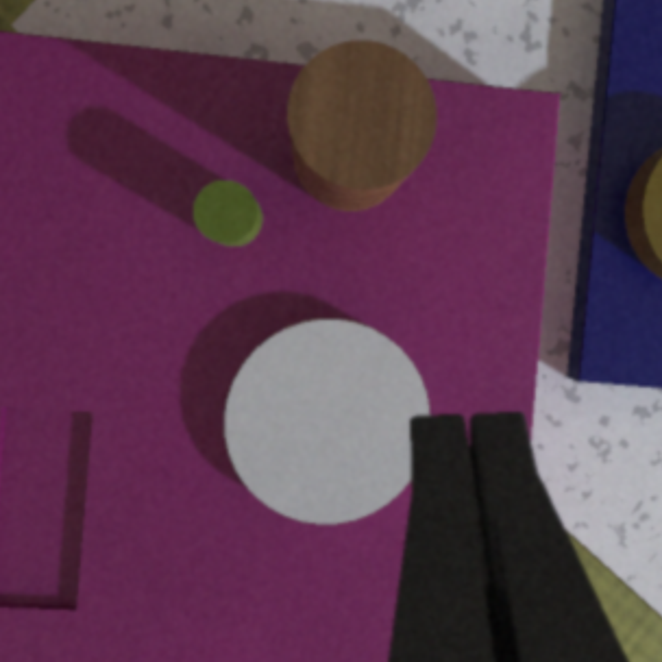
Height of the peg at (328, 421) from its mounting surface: 0.007 m
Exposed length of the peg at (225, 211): 0.018 m
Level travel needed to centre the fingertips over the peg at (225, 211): 0.058 m
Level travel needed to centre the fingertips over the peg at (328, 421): 0.019 m
